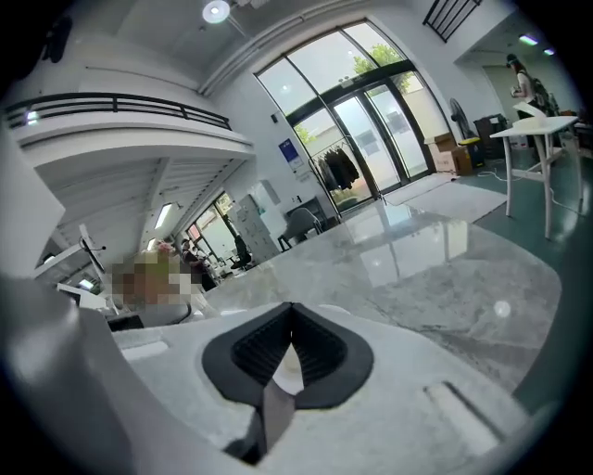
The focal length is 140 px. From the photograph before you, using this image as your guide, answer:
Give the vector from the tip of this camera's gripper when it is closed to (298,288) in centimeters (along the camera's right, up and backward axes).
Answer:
(2.0, -9.3, -26.6)

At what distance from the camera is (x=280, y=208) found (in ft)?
10.729

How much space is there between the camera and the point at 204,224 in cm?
487.7

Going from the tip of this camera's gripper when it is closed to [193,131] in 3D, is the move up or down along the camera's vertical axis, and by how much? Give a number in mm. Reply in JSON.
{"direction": "up", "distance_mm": 1663}

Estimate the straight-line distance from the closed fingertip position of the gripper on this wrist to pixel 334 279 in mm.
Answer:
249

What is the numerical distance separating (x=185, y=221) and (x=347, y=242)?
612.4 centimetres

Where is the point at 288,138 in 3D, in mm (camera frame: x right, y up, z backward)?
(-119, 2174, -2802)

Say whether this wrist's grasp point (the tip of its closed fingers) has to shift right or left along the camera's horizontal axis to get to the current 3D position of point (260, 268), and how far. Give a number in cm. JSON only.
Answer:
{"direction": "left", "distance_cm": 16.2}

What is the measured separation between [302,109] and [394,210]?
11.783 ft

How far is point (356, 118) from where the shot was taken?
247.3cm

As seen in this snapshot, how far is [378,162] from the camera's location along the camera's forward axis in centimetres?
272.0

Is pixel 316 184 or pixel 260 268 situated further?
pixel 316 184

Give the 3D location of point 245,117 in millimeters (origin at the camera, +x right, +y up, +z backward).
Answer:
(-1236, 2981, -2832)

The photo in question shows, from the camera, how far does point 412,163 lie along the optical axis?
244.6 cm

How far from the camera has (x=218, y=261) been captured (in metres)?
5.196

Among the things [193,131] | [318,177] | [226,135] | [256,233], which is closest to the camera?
[193,131]

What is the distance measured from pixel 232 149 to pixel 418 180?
4134 millimetres

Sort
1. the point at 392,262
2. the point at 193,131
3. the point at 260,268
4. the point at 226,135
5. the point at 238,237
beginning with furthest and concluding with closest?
1. the point at 238,237
2. the point at 226,135
3. the point at 193,131
4. the point at 260,268
5. the point at 392,262

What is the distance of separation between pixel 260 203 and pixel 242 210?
1.795ft

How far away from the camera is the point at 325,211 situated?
10.457ft

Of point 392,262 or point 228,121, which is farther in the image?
point 228,121

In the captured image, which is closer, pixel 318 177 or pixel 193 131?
pixel 193 131

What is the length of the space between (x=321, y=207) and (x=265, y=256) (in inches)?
75.65

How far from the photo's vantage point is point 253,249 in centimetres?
371.6

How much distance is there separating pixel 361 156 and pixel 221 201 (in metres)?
4.252

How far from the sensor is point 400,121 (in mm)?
2161

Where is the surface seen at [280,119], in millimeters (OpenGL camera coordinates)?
(-312, 2657, -2675)
